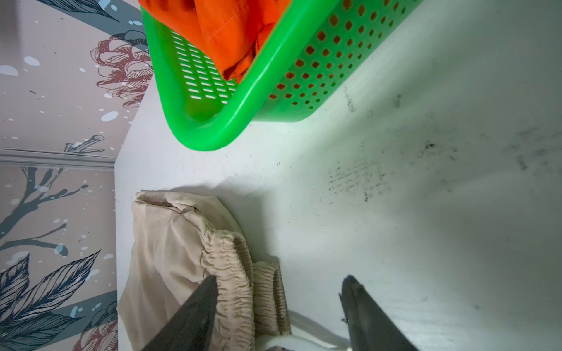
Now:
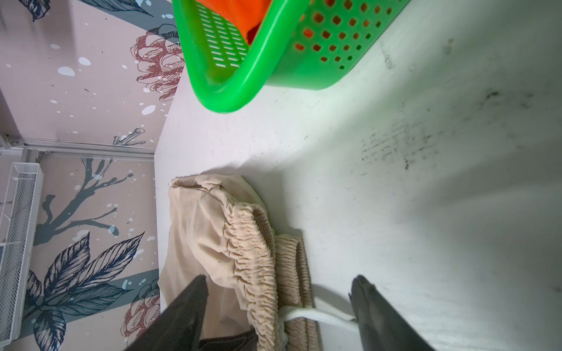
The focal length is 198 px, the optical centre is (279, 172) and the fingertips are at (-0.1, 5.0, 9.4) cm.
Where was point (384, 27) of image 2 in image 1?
[347, 76]
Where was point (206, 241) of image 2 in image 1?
[179, 269]
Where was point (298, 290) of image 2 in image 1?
[275, 318]
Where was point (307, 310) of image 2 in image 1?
[284, 337]
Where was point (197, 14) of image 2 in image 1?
[171, 40]
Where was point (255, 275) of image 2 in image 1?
[231, 307]
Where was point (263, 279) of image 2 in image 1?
[240, 311]
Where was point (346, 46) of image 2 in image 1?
[314, 92]
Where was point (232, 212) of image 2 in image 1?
[211, 240]
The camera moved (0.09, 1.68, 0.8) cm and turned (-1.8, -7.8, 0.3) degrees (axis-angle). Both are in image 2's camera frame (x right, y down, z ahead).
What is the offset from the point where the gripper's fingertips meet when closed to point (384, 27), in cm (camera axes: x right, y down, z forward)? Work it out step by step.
In image 1: (347, 76)
Lens distortion: small
Without the rotation = (347, 76) rotated by (1.8, 7.8, -0.3) degrees = (380, 62)
Disparity in y = 62 - 27 = 35 px
Pixels from centre = 62 - 172 = -110 px
Depth = (focal length * move down - pixels from centre * move ahead) / disparity = (198 * 1.68 - (-110) * 0.8) / 35 = (332.64 - (-88)) / 35 = 420.64 / 35 = 12.0 cm
Right of the camera ~ 6.4 cm
Down from the camera ~ -8.3 cm
Offset = (right, down, depth) - fingertips = (6.4, -8.3, 12.0) - (-0.1, 5.0, 9.4) = (6.5, -13.3, 2.6) cm
Between the fingers? no
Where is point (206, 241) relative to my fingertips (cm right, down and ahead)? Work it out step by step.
In image 1: (179, 269)
Lens distortion: small, but non-square pixels can throw off triangulation
Depth by eye ~ 19.5 cm
Right of the camera ~ -7.3 cm
Down from the camera ~ 6.4 cm
Offset = (right, down, depth) - fingertips = (-7.3, 6.4, 19.5) - (-0.1, 5.0, 9.4) = (-7.2, 1.4, 10.1) cm
Between the fingers? no
